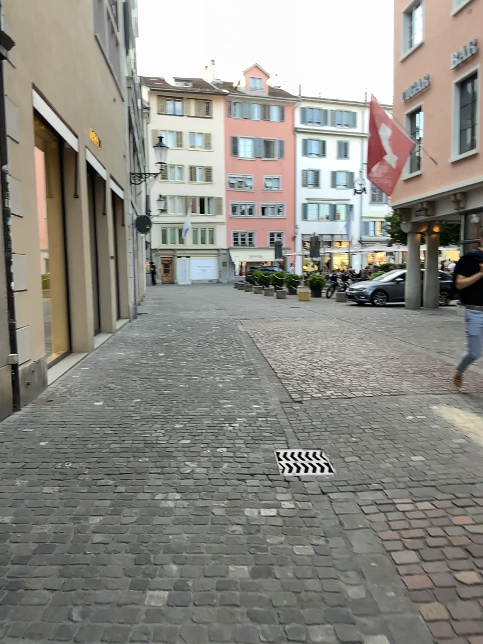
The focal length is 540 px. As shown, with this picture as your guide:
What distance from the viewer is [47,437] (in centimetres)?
421

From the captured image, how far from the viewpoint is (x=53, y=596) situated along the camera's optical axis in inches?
86.1

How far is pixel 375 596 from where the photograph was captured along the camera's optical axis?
2.23m

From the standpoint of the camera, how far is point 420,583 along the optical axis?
7.53ft

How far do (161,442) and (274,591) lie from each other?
2012mm

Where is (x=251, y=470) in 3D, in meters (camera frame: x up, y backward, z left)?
(-1.05, -3.62, -0.07)

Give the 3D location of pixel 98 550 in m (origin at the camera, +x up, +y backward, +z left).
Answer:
(-1.11, -2.53, 0.67)

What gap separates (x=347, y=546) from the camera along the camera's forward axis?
2641 mm

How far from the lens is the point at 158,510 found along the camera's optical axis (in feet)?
9.75

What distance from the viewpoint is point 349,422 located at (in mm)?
4668

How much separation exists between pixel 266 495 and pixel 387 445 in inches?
50.6

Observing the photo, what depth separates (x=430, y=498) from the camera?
314cm

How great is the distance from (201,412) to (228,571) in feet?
8.52

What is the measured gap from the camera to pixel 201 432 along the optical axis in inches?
173

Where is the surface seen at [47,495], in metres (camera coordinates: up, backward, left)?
(-1.06, -3.14, 1.13)
